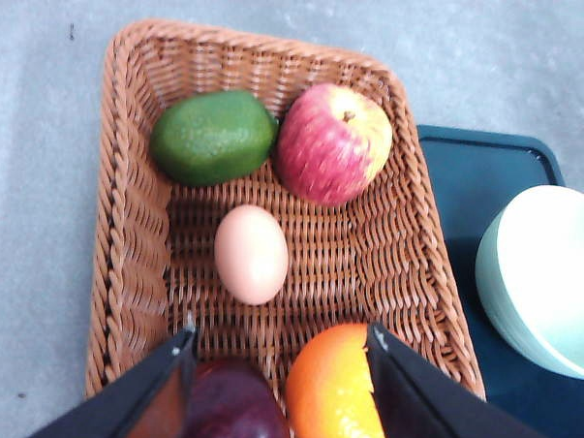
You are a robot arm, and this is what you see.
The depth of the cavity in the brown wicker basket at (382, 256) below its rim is 5.5 cm.
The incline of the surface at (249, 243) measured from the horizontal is 13°.
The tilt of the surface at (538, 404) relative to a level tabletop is 2°.
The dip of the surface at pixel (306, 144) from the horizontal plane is 66°.
